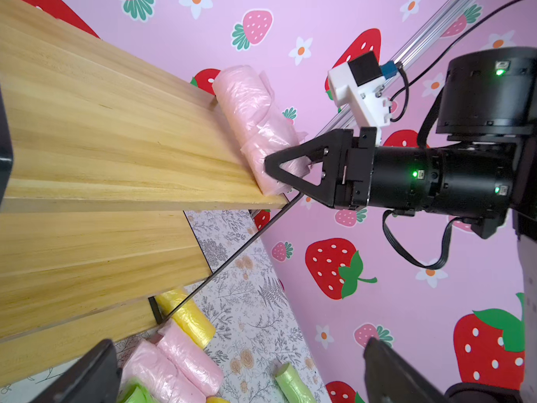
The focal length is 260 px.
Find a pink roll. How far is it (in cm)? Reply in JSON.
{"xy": [175, 344], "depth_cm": 45.6}
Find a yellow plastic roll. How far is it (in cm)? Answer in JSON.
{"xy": [189, 317], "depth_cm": 50.1}
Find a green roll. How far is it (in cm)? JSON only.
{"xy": [292, 380], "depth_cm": 57.0}
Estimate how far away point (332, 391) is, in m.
0.722
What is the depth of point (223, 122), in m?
0.347
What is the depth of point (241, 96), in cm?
28.4
